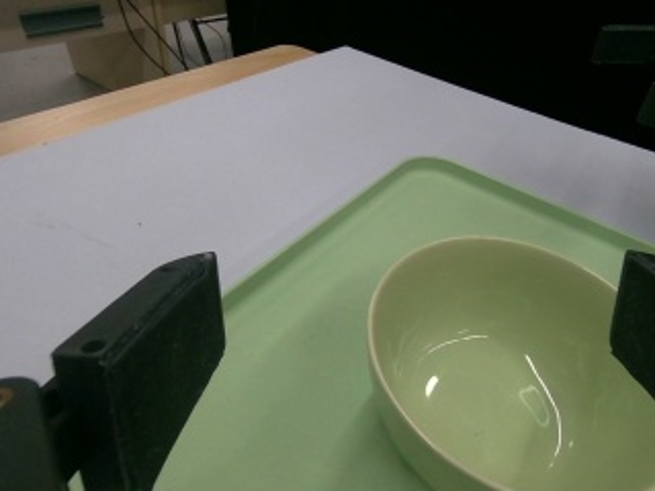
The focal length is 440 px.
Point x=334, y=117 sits 43.9 cm from the camera.
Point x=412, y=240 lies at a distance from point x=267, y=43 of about 126.1 cm.
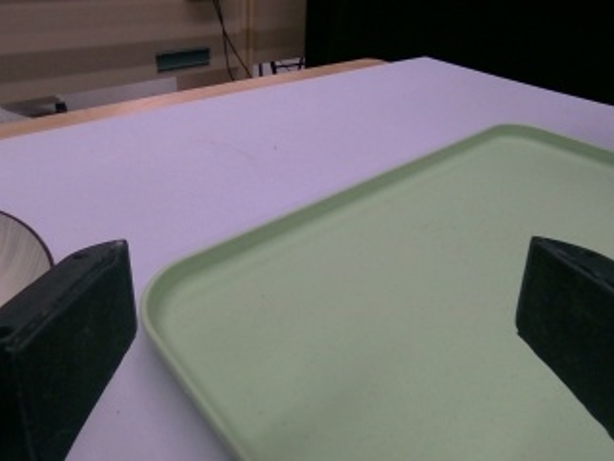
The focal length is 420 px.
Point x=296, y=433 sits 14.0 cm from the camera.
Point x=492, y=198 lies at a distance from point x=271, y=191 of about 15.1 cm.
